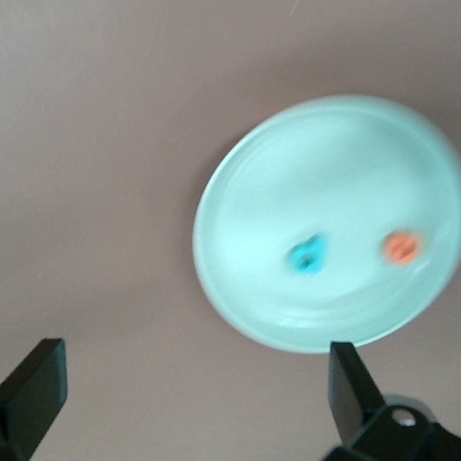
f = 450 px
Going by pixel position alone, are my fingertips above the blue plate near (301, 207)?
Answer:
No.
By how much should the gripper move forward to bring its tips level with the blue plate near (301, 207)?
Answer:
Close to 0.185 meters.
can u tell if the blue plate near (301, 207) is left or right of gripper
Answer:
Should be right.
